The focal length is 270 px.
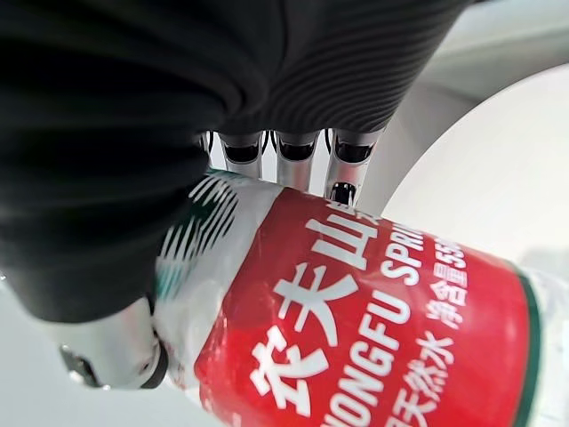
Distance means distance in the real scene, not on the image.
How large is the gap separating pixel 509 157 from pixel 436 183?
11.8 cm

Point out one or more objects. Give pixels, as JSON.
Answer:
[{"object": "clear plastic bottle", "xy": [356, 302]}]

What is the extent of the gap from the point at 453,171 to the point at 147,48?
0.403m

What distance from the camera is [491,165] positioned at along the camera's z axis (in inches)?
11.41

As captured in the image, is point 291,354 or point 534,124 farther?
point 534,124

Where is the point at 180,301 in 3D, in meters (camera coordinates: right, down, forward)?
(-0.028, 0.023, 0.079)

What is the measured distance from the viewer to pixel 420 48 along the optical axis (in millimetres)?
57

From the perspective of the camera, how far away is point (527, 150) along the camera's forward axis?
24.7 centimetres

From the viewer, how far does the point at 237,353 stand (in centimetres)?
7.2

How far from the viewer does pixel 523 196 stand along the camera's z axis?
241 mm

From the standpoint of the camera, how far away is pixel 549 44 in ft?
0.879

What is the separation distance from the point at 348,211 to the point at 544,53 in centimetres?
37.4

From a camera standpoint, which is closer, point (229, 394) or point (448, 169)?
point (229, 394)

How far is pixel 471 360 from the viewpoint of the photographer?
0.065 metres

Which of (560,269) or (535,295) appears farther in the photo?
(560,269)

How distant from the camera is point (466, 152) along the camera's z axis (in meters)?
0.338

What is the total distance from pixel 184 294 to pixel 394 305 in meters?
0.059

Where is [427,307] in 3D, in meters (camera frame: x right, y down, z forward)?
(0.040, 0.022, 0.072)
